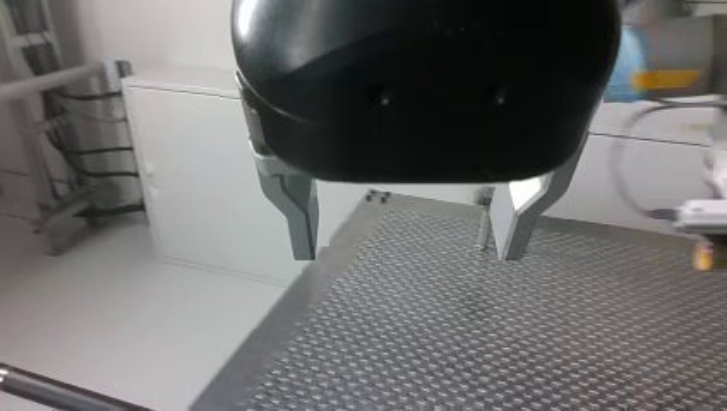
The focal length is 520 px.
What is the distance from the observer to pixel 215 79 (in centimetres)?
172.9

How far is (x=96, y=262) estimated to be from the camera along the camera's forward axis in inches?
81.96

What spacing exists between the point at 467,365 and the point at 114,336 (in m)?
1.453

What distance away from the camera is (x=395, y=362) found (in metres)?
0.624

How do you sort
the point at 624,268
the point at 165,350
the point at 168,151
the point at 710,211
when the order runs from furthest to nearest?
1. the point at 168,151
2. the point at 165,350
3. the point at 624,268
4. the point at 710,211

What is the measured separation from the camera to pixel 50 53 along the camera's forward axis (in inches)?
76.60

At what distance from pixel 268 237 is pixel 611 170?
111.1 centimetres

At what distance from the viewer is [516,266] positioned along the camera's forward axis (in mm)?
816

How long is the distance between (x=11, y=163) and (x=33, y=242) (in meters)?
0.342

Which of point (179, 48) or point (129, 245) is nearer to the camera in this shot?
point (179, 48)

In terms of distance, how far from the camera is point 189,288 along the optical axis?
193.8 centimetres

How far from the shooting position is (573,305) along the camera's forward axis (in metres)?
0.729

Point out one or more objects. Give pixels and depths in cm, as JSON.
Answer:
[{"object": "white cabinet", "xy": [196, 196], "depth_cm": 186.9}]

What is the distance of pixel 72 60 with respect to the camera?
2042mm

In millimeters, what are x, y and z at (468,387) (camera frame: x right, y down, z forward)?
(112, 188, 589)

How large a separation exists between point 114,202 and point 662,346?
226.1 cm

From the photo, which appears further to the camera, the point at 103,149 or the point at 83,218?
the point at 83,218

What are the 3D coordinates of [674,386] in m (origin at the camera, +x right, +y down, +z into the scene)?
(0.350, 0.189, 0.598)
